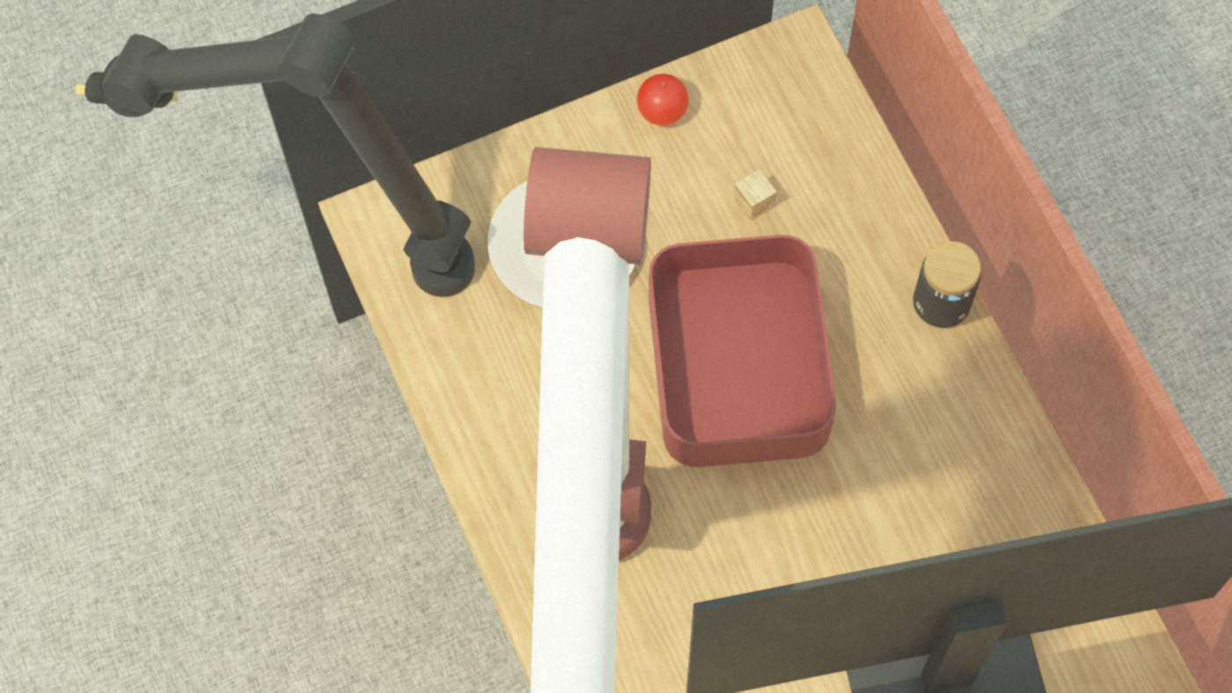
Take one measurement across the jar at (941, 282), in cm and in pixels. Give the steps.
Physical span ≈ 7.0 cm
Edge pixels: (919, 275), (975, 293)
Span in the image = sqrt((975 - 919)^2 + (293 - 275)^2) = 59 px
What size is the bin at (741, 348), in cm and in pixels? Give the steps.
Physical span ≈ 27.9 cm
Edge pixels: (730, 239), (753, 461)
Span in the image = sqrt((753 - 730)^2 + (461 - 239)^2) = 223 px
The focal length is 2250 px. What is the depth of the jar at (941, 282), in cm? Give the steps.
Depth = focal length * physical span / span in the image = 2250 * 7.0 / 59 = 266.9 cm
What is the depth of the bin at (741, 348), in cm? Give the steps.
Depth = focal length * physical span / span in the image = 2250 * 27.9 / 223 = 281.5 cm
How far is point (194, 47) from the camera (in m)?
2.47
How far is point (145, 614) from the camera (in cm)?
334.4
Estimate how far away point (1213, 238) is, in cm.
356.2
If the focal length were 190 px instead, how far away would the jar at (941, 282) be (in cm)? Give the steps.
Depth = focal length * physical span / span in the image = 190 * 7.0 / 59 = 22.5 cm
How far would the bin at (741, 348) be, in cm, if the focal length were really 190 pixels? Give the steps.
Depth = focal length * physical span / span in the image = 190 * 27.9 / 223 = 23.8 cm
